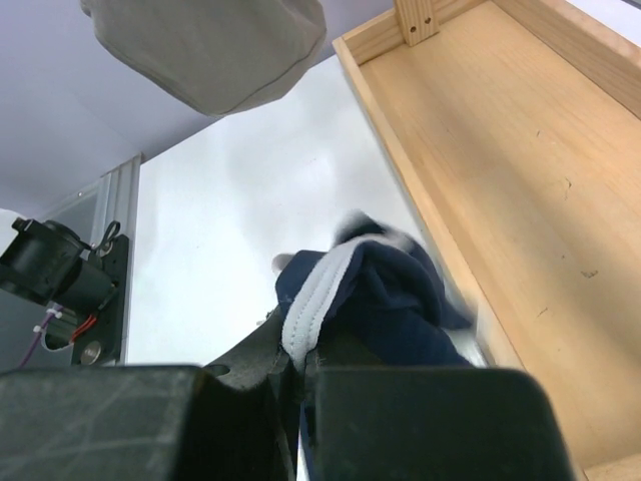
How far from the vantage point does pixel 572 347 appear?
0.945ft

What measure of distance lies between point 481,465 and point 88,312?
57.4 centimetres

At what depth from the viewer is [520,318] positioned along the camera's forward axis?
1.026ft

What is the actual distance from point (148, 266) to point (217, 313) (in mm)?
159

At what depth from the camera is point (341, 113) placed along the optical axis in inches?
21.35

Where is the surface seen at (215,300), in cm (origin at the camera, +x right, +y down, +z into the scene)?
(-12.3, 6.5, 45.5)

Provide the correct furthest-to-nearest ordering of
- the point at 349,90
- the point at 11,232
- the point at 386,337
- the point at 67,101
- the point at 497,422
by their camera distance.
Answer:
the point at 67,101 > the point at 349,90 > the point at 11,232 > the point at 386,337 > the point at 497,422

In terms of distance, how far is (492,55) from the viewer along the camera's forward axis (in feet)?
1.572

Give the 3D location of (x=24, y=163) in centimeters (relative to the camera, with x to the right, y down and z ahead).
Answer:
(-50.6, -13.5, 66.3)

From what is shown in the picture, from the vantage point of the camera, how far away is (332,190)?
1.547ft

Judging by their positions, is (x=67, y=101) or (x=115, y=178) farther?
(x=115, y=178)

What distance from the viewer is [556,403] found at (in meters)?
0.275

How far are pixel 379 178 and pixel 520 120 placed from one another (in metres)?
0.159

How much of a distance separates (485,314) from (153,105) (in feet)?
1.969

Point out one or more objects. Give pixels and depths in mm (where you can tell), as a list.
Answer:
- base tray (522,179): 376 mm
- grey garment (209,45)

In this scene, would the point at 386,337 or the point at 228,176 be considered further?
the point at 228,176

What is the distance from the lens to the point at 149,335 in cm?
46.8

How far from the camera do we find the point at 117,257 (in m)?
0.562
